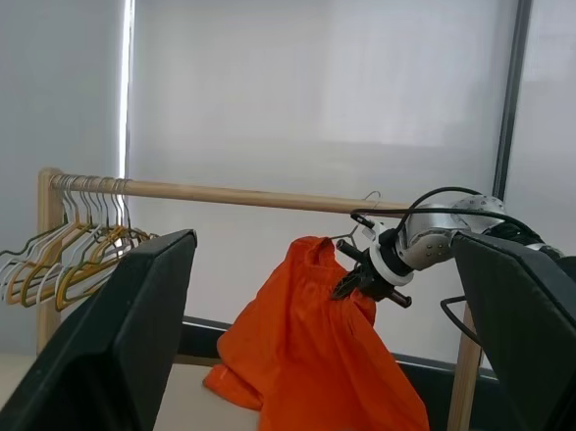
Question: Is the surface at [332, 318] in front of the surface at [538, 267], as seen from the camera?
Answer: no

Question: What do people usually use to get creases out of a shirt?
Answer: An iron or a steamer

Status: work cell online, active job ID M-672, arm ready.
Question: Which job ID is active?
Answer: M-672

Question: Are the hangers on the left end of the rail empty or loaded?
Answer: They are empty, with no clothes on them.

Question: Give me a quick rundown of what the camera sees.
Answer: A robot arm on the right is gripping a bright orange garment beneath a wooden clothes rail. A bunch of hangers sits at the left end of the rail, with pale blinds behind it. Two dark gripper fingers frame the view at the lower left and right.

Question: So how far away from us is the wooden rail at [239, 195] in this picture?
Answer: 0.745m

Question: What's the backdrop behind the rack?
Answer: Pale window blinds

